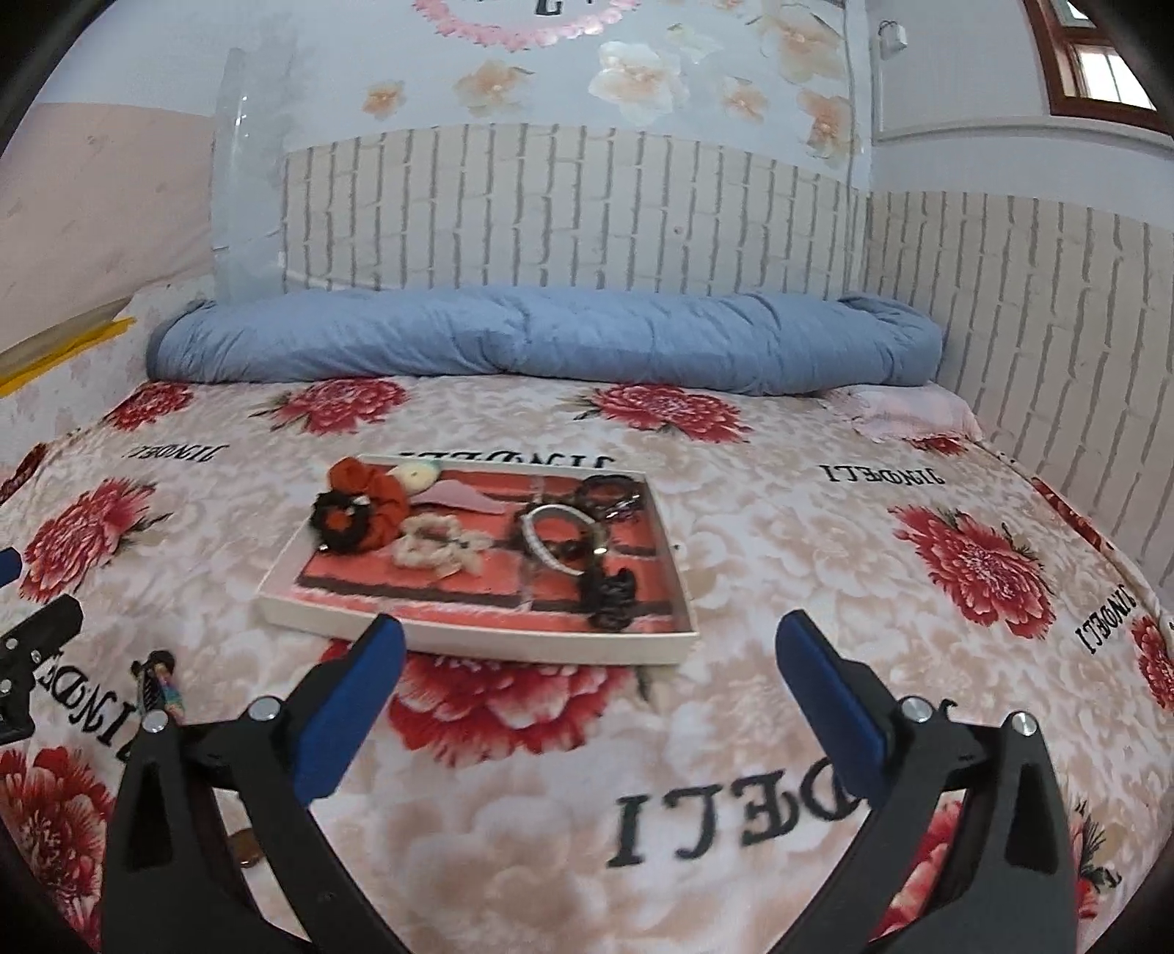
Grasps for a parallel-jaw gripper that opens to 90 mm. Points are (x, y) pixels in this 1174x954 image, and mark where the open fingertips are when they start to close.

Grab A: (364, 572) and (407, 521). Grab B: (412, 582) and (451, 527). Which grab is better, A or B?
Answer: B

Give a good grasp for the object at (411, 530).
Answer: [[406, 579], [473, 528]]

